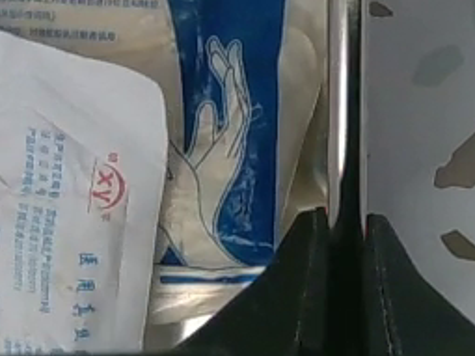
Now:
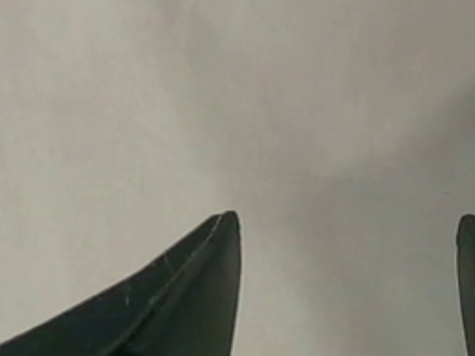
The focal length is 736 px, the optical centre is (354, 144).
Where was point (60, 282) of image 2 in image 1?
out of view
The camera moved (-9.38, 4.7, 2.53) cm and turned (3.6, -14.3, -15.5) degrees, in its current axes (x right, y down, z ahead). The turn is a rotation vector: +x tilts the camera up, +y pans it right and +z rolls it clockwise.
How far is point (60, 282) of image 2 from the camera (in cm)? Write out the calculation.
Match in image 1: out of view, so can't triangulate
Depth ≈ 24.6 cm
